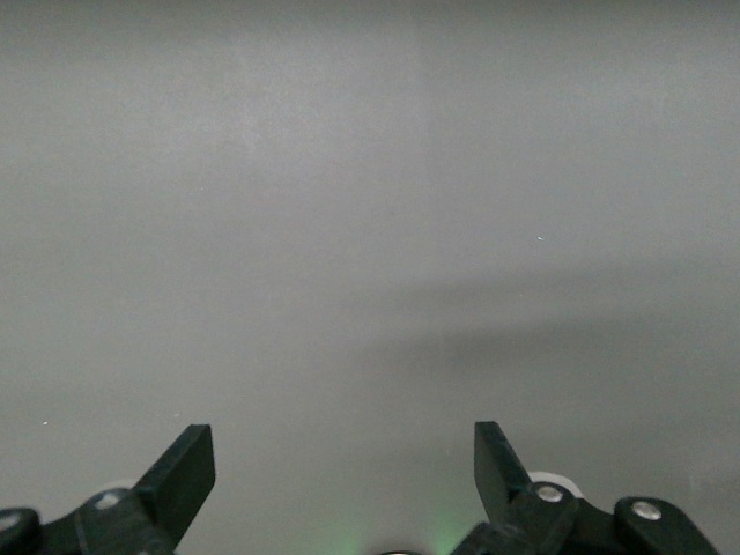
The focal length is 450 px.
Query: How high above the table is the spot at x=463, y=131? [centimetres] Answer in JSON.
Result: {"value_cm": 0.0}
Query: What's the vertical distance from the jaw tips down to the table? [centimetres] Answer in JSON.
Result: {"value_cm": 42.7}
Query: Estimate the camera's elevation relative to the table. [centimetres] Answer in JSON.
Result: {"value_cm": 57.4}
